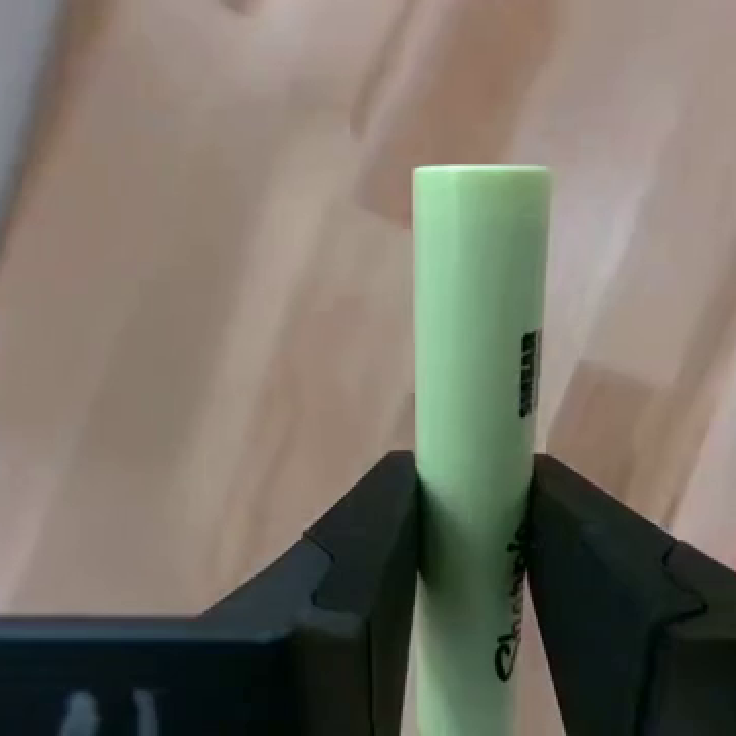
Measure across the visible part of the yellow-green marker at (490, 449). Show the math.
True size ≈ 1.6 cm
Edge pixels: (414, 449), (533, 450)
Size in pixels = √((533 - 414)² + (450 - 449)²) = 119 px
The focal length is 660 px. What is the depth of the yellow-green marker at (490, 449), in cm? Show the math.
Depth = focal length · true size / size in pixels = 660 · 1.6 / 119 = 8.9 cm
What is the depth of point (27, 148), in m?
0.21
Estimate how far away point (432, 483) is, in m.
0.09
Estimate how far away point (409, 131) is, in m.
0.21
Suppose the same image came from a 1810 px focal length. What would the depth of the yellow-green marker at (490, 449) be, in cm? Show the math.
Depth = focal length · true size / size in pixels = 1810 · 1.6 / 119 = 24.3 cm
